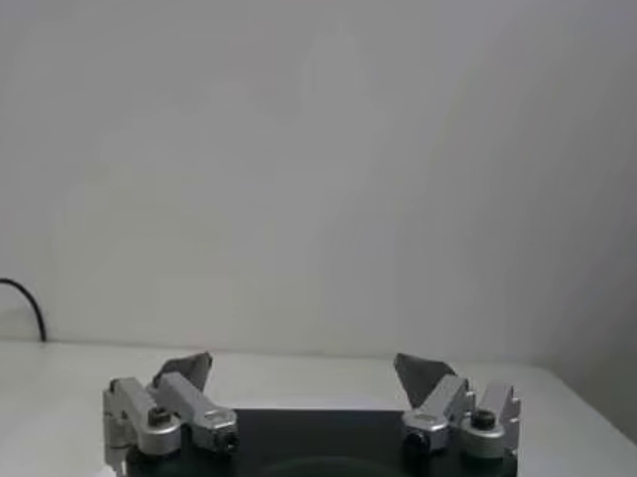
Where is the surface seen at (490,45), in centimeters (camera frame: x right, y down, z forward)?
(18.2, -20.6, 54.7)

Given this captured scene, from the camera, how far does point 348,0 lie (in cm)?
54.1

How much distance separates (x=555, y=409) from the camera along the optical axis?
1.573 ft

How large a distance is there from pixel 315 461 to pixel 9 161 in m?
0.604

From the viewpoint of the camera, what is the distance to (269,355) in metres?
0.597

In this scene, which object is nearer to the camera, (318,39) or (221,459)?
(221,459)

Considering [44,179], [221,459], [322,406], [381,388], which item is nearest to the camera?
[221,459]

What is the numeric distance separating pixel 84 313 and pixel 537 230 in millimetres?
553

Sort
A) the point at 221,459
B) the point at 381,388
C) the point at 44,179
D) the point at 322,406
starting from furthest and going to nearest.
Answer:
the point at 44,179, the point at 381,388, the point at 322,406, the point at 221,459

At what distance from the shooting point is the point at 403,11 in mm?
542

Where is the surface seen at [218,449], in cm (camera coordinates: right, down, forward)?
(-2.9, 6.1, 13.9)

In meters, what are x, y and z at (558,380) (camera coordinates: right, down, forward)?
(0.259, 0.155, 0.550)

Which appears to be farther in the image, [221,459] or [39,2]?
[39,2]

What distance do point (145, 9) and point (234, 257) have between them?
11.73 inches

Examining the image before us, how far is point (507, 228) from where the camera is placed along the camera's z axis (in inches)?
22.72

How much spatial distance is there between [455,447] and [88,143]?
563 millimetres

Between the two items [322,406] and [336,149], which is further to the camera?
[336,149]

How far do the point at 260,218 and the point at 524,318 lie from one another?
13.00 inches

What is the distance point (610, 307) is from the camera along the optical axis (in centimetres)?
59.1

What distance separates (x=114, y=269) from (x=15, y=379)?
0.163m

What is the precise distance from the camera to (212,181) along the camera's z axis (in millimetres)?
575

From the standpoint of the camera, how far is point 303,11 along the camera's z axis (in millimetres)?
543

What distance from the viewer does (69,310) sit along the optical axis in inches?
23.67
